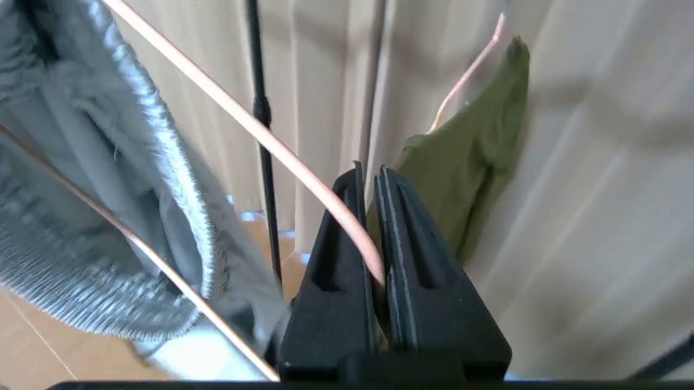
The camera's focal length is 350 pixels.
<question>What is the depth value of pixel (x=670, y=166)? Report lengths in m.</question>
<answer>0.558 metres</answer>
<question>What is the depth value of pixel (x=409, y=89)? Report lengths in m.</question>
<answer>0.677 metres</answer>
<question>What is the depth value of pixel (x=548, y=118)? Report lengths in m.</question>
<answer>0.595 metres</answer>
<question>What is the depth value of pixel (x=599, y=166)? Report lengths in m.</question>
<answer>0.609 metres</answer>
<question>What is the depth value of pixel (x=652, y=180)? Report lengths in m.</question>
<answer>0.584 metres</answer>
